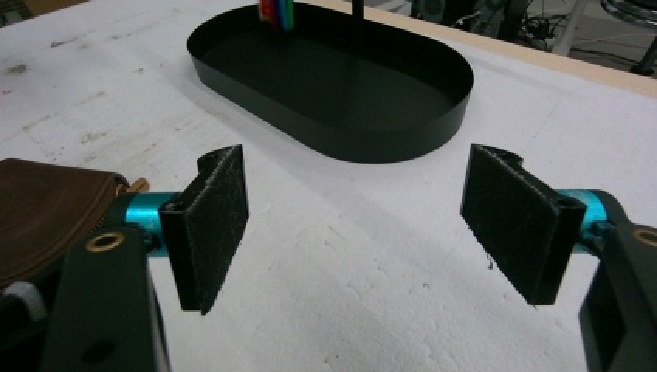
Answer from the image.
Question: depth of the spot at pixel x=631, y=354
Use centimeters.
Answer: around 6 centimeters

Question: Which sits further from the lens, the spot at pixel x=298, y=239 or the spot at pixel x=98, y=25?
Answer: the spot at pixel x=98, y=25

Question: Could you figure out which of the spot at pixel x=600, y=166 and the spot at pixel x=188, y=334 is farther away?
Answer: the spot at pixel x=600, y=166

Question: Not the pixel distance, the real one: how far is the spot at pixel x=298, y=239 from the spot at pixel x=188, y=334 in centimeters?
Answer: around 8 centimeters

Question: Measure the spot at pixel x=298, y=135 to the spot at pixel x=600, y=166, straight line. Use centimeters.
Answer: around 21 centimeters

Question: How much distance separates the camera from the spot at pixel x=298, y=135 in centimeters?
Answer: around 26 centimeters

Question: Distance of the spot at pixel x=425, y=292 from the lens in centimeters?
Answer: around 17 centimeters

